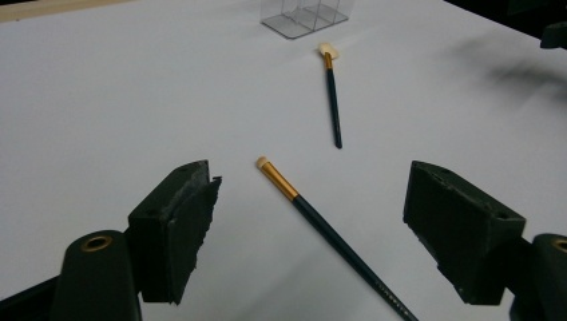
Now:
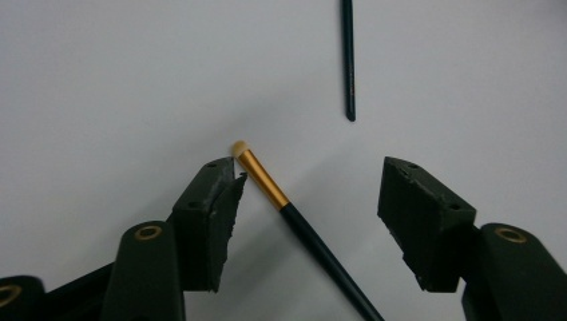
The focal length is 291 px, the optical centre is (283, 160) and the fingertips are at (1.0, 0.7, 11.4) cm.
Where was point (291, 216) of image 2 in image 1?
[303, 206]
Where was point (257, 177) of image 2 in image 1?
[274, 177]
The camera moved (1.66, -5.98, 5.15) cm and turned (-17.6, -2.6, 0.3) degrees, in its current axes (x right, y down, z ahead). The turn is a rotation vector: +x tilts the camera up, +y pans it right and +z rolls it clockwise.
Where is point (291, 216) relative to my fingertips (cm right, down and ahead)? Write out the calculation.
Match in image 1: (303, 206)
Lens distortion: small
With the camera's turn undone = (303, 206) rotated by (17.6, 2.6, -0.3) degrees = (316, 116)
Parallax in y = 116 - 216 = -100 px
Pixels from centre = 116 - 160 = -44 px
Depth = (focal length * move down - pixels from centre * move ahead) / parallax = (291 * (-5.98) - (-44) * 5.15) / (-100) = (-1740.18 - (-226.6)) / (-100) = -1513.58 / (-100) = 15.1 cm
Right of the camera = (x - centre x) * depth / focal length = (291 - 283) * 15.1 / 291 = 0.4 cm
Down from the camera = (y - centre y) * depth / focal length = (216 - 160) * 15.1 / 291 = 2.9 cm
From the fingertips = (right, down, depth) - fingertips = (0.4, 2.9, 15.1) - (1.0, 0.7, 11.4) = (-0.6, 2.2, 3.7) cm
Between the fingers? no
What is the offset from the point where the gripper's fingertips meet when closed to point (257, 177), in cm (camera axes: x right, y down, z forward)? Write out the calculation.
Match in image 1: (274, 177)
Lens distortion: small
With the camera's turn undone = (274, 177) rotated by (17.6, 2.6, -0.3) degrees = (287, 86)
Parallax in y = 86 - 177 = -91 px
Pixels from centre = 86 - 160 = -74 px
Depth = (focal length * move down - pixels from centre * move ahead) / parallax = (291 * (-5.98) - (-74) * 5.15) / (-91) = (-1740.18 - (-381.1)) / (-91) = -1359.08 / (-91) = 14.9 cm
Right of the camera = (x - centre x) * depth / focal length = (257 - 283) * 14.9 / 291 = -1.3 cm
Down from the camera = (y - centre y) * depth / focal length = (177 - 160) * 14.9 / 291 = 0.9 cm
From the fingertips = (right, down, depth) - fingertips = (-1.3, 0.9, 14.9) - (1.0, 0.7, 11.4) = (-2.3, 0.2, 3.5) cm
Between the fingers? no
